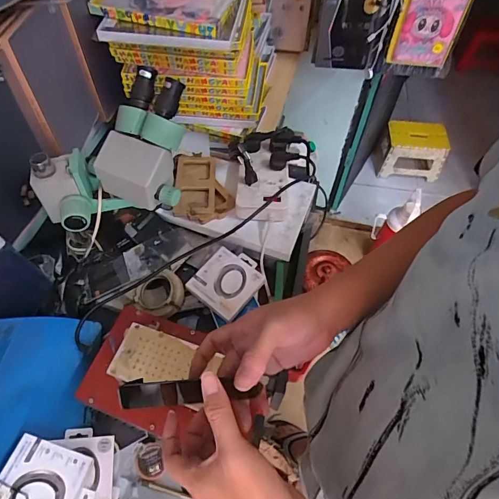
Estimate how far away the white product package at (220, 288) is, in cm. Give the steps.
Edge pixels: (251, 258), (207, 306)
True span ~ 11.9 cm
Apparent span = sqrt((251 - 207)**2 + (306 - 258)**2) = 65 px
Focal length ~ 380 px
Depth = focal length * true span / apparent span = 380 * 11.9 / 65 = 69.6 cm
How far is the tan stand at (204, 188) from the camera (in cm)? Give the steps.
Edge pixels: (203, 156), (203, 223)
True span ~ 14.0 cm
Apparent span = 223 - 156 = 67 px
Depth = focal length * true span / apparent span = 380 * 14.0 / 67 = 79.4 cm
